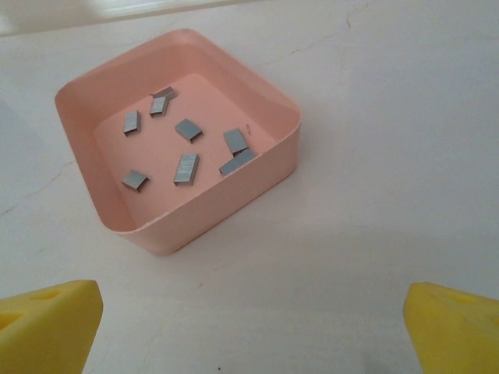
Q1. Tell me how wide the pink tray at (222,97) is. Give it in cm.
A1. Close to 13.3 centimetres.

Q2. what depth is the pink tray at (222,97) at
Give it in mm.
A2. Approximately 270 millimetres.

